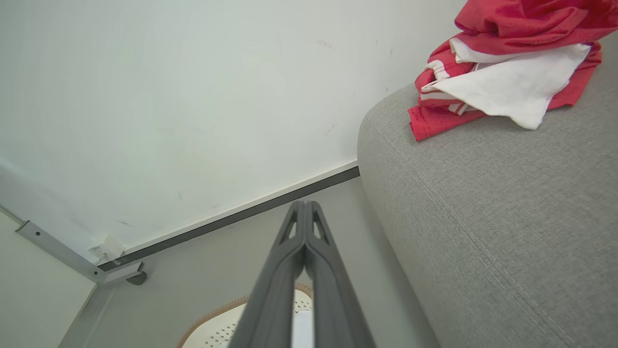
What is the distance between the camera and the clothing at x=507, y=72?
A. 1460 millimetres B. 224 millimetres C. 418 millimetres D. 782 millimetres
B. 224 millimetres

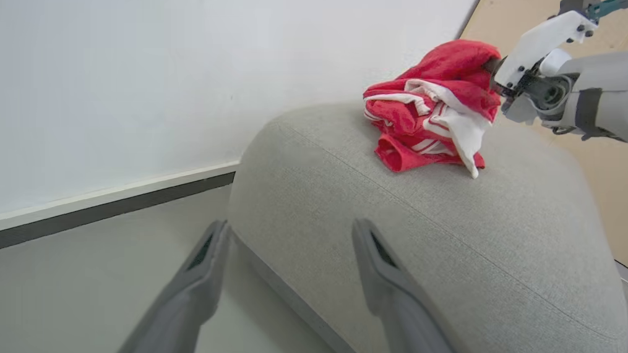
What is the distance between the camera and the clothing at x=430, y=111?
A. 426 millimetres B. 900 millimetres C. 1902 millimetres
A. 426 millimetres

